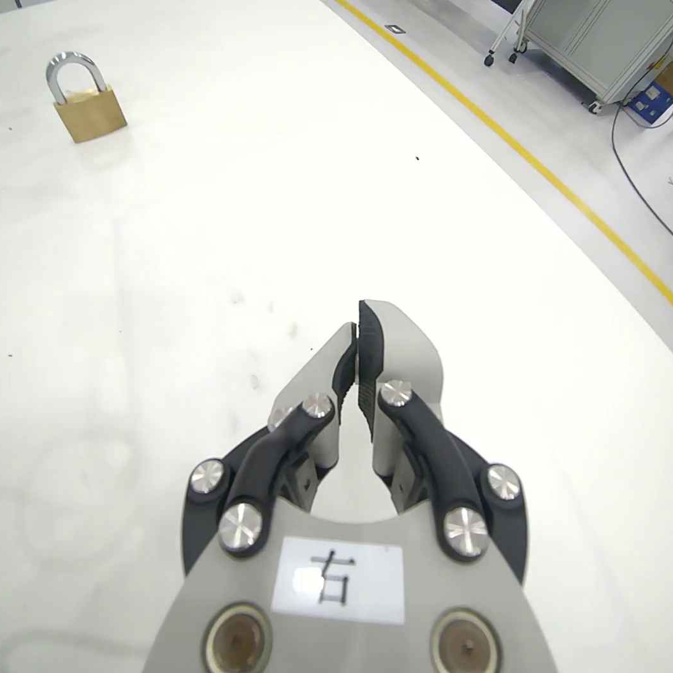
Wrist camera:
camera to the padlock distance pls Approximately 21.7 cm.
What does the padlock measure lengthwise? Approximately 6.2 cm.
